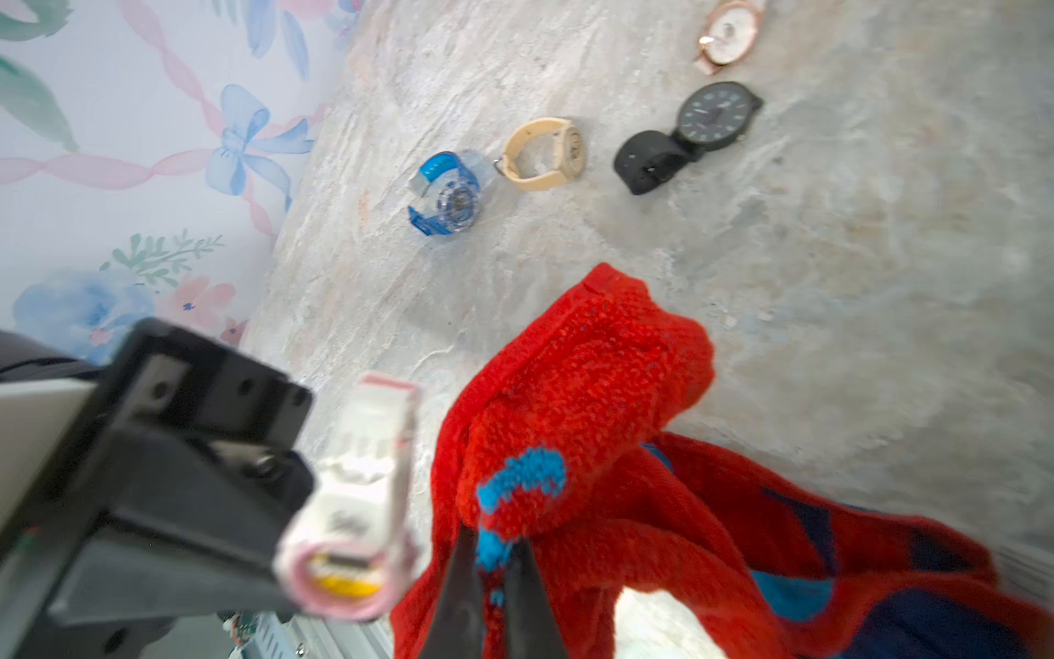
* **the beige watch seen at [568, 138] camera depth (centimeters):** 26.0
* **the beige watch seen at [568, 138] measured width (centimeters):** 7.3
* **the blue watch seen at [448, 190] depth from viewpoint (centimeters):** 30.5
